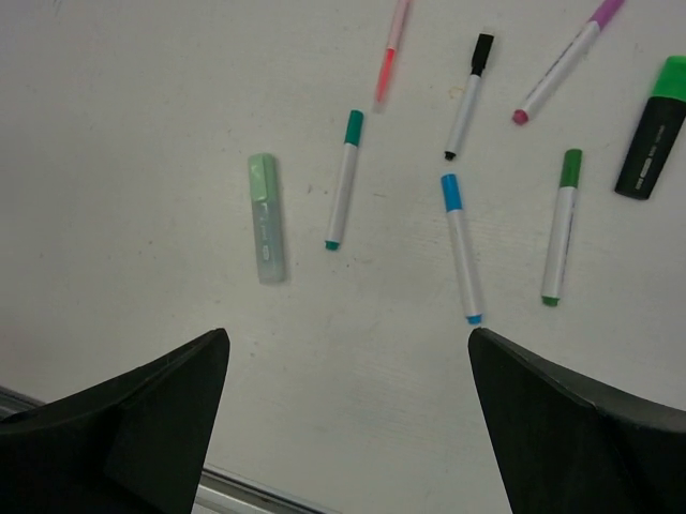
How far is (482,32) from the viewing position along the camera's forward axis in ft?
1.151

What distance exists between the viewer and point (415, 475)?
1.136 feet

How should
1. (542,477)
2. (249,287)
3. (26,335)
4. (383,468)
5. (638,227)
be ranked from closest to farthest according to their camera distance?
(542,477) → (638,227) → (383,468) → (249,287) → (26,335)

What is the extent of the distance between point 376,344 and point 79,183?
0.349m

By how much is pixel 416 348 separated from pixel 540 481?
261mm

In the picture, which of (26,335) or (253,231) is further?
(26,335)

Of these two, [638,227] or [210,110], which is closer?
[638,227]

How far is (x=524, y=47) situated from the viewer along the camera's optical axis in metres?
0.343

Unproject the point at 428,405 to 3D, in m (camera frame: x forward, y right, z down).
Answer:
(0.347, 0.063, 0.117)

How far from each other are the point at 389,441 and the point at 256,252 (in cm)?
20.1

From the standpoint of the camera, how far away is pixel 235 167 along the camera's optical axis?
1.298ft

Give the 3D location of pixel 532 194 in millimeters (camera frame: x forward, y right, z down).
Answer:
(336, 145, -56)

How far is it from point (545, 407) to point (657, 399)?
0.297 metres

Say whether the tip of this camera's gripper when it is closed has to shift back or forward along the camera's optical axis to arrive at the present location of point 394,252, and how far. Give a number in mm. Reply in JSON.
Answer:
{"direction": "forward", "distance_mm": 209}

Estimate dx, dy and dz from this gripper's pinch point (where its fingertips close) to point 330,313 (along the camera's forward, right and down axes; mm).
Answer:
(219, -17, 25)

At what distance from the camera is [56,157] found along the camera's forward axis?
0.443 m

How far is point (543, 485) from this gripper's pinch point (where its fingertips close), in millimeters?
79

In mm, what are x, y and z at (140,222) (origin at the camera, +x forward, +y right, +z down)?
(416, -209, -41)

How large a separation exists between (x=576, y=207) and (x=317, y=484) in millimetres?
315

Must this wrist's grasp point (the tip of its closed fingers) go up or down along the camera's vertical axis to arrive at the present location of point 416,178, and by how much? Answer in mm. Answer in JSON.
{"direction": "up", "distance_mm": 90}

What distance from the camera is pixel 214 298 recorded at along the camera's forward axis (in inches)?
15.52

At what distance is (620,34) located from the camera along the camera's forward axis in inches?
12.88

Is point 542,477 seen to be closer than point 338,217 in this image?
Yes

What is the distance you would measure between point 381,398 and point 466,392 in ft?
0.232

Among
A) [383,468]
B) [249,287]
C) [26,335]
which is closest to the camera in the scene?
[383,468]

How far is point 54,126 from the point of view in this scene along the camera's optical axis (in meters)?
0.446

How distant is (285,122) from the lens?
0.387 meters
